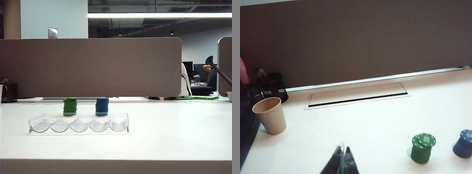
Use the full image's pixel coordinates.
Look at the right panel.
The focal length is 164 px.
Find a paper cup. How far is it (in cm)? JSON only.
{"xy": [270, 115], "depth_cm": 45.2}
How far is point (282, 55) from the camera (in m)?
0.627
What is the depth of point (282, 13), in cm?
55.2
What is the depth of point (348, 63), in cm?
66.6
